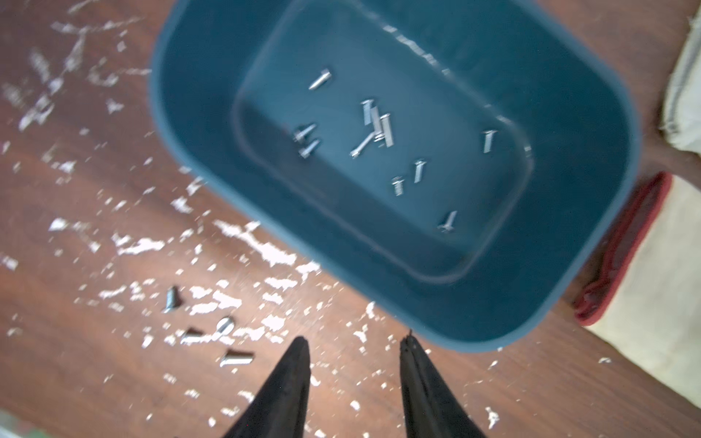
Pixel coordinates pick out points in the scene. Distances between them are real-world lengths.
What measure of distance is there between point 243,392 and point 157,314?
0.093 metres

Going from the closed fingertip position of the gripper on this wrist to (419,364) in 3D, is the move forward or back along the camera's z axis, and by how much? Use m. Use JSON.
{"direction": "back", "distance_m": 0.017}

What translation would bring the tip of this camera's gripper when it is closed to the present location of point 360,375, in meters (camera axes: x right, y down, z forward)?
(0.006, 0.077, 0.111)

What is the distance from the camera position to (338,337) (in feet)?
0.667

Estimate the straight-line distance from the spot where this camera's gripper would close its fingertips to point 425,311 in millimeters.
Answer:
73

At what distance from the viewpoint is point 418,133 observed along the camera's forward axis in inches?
7.49

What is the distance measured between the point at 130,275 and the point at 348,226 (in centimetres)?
17.8

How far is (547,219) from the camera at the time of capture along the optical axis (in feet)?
0.533

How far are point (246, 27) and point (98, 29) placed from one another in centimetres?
12.4

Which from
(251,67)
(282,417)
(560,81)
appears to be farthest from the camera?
(251,67)

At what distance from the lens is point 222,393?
8.05 inches

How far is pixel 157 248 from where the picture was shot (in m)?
0.195

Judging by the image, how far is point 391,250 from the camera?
19.6 centimetres

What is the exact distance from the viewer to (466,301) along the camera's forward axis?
0.172 m

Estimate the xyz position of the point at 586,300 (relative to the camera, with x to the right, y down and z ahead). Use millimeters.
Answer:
(186, 65, 195)

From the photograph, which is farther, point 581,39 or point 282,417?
point 581,39

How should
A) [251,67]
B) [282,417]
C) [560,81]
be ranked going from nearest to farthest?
[282,417]
[560,81]
[251,67]

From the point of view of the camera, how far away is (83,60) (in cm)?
18.4

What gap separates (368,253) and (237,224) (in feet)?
0.347

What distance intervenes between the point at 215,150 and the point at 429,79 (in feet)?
0.524

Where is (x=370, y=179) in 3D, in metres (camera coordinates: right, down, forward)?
(0.014, -0.024, 0.192)

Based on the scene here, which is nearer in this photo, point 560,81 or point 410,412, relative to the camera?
point 410,412

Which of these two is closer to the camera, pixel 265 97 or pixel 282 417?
pixel 282 417

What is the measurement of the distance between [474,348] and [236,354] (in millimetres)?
181

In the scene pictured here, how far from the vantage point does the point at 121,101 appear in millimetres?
186

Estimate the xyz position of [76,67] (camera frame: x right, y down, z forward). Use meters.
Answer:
(-0.207, -0.101, 0.184)

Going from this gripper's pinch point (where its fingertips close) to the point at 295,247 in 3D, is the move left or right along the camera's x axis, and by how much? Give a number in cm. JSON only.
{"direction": "left", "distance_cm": 3.1}
